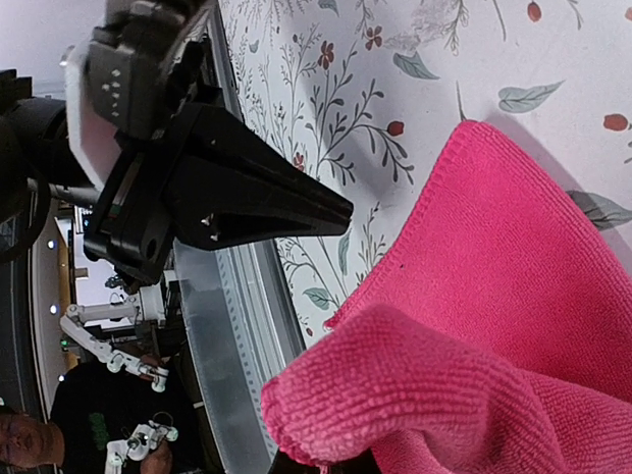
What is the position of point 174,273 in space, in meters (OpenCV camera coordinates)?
(-0.347, 0.090, 0.804)

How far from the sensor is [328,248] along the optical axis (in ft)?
0.708

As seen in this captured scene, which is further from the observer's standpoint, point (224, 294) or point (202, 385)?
point (202, 385)

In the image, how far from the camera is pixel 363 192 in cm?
18.4

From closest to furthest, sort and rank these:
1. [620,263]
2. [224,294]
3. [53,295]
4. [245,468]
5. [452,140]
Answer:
1. [620,263]
2. [452,140]
3. [224,294]
4. [245,468]
5. [53,295]

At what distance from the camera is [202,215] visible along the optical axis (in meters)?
0.139

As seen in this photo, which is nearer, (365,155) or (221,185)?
(221,185)

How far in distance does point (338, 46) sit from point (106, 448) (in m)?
1.147

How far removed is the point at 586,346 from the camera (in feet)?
0.270

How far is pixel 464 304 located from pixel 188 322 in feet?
2.306

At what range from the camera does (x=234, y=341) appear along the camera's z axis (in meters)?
0.413

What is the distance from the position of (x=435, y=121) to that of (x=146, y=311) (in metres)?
1.042

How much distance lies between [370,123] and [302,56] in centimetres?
9.5

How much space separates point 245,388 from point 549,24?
44.7cm

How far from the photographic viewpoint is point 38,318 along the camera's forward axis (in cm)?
314.3

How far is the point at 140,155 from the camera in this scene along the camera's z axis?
0.126 metres

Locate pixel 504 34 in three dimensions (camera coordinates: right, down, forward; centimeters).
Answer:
(7.0, -7.6, 10.2)

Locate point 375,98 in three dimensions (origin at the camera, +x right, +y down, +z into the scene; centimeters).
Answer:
(3.1, -7.1, 16.7)

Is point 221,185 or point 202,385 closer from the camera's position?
point 221,185

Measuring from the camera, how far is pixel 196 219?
0.468ft

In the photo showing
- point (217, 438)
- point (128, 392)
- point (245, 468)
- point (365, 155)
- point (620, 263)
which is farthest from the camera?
point (128, 392)

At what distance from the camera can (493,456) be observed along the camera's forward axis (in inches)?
2.36

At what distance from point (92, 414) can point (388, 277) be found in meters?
1.108
